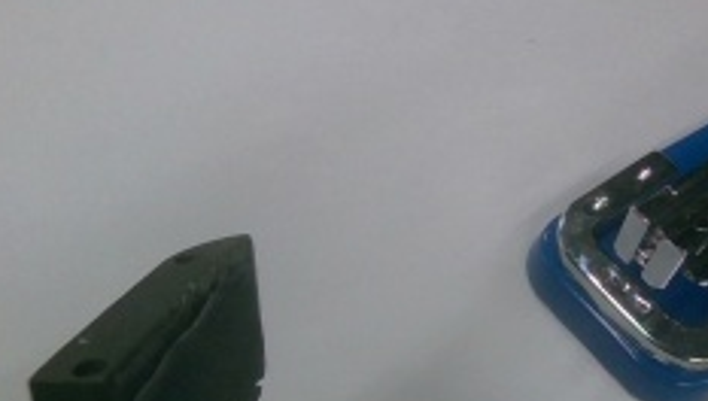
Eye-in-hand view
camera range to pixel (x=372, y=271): 17 centimetres.
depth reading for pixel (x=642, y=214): 13 centimetres.
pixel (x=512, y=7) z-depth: 24 centimetres.
